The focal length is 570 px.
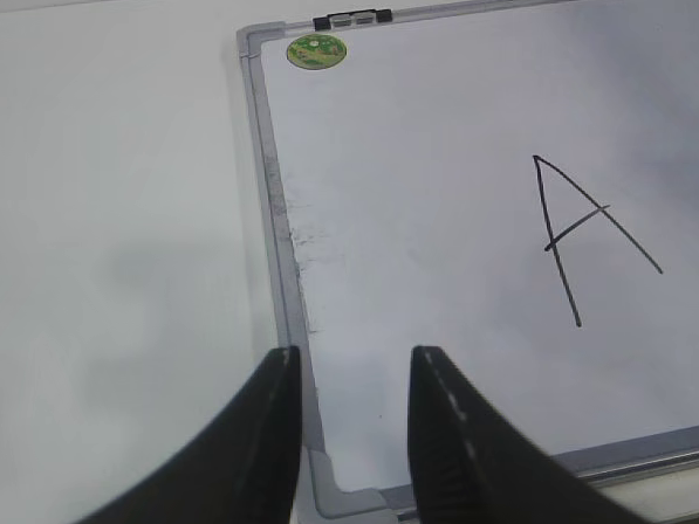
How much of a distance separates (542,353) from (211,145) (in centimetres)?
28.6

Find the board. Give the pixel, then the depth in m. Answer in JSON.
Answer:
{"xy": [403, 221], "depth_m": 0.395}

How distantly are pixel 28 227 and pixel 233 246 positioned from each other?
0.147m

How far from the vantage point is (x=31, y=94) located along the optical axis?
1.612ft

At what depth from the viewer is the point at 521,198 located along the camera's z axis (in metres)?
0.406

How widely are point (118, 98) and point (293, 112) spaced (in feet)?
0.501

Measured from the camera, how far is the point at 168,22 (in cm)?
55.2

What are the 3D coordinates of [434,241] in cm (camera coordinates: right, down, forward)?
(5.7, -1.4, 38.5)

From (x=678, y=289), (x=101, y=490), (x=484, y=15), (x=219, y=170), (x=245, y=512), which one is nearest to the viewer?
(x=245, y=512)

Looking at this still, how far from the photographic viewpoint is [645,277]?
36.5 cm

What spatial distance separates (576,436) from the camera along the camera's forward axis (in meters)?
0.308

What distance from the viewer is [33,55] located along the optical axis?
1.722 ft

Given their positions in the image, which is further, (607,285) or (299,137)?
(299,137)

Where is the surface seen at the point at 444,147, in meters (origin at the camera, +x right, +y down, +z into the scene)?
(0.072, -0.087, 0.437)

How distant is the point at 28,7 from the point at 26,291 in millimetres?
360

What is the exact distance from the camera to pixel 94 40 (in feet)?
1.764

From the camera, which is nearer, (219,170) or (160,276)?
(160,276)

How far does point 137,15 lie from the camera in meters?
0.560
